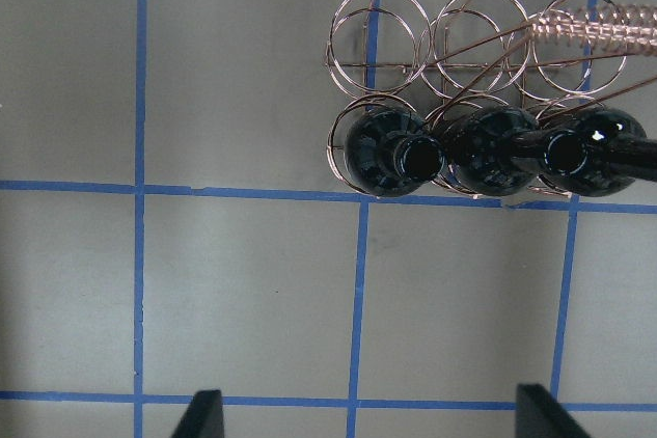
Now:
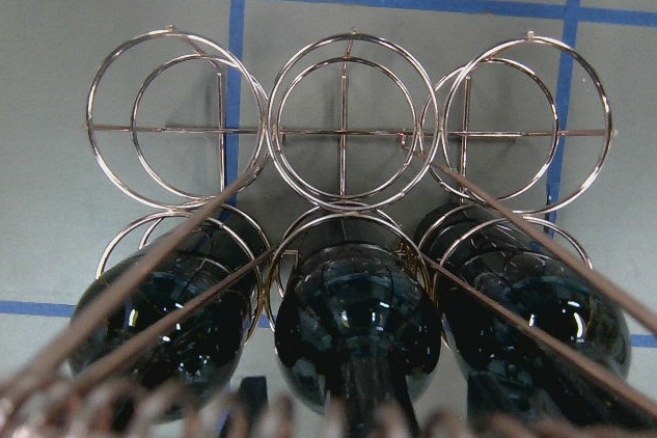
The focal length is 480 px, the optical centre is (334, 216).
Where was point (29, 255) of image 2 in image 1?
[230, 155]
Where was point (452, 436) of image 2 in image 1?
on the gripper
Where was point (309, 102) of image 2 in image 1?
[423, 46]
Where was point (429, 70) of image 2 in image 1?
[501, 24]
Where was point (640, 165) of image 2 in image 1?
[640, 86]
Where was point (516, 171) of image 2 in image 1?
[559, 91]
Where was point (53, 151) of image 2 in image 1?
[249, 81]
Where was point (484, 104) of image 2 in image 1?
[537, 46]
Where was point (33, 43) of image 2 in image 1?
[238, 7]
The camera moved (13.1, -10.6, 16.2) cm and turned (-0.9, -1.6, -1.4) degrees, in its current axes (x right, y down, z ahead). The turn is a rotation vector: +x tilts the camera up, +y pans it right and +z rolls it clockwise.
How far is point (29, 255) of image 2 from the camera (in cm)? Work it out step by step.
In image 1: (230, 155)
Lens distortion: small
Corrected for the turn = (230, 155) rotated by (0.9, 1.6, 1.4) degrees = (245, 145)
Shift in x = 245 - 29 = 216 px
Pixels from centre = 245 - 334 = -89 px
Depth = (focal length * move right - pixels from centre * move ahead) / shift = (480 * 13.1 - (-89) * 16.2) / 216 = (6288 - (-1441.8)) / 216 = 7729.8 / 216 = 35.8 cm
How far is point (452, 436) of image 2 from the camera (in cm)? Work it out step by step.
In image 1: it moves with the camera, so can't triangulate
Depth by eye ≈ 12.3 cm
